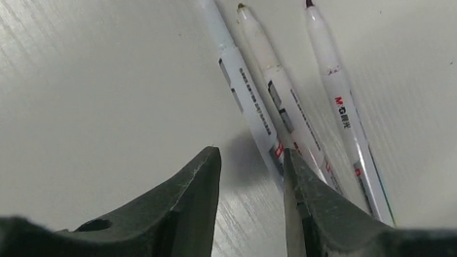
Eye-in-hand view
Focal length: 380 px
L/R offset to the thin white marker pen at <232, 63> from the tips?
1.6 cm left
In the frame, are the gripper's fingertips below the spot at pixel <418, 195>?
no
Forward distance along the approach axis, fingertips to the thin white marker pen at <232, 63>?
around 3.4 cm
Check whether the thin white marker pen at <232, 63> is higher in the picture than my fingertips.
yes
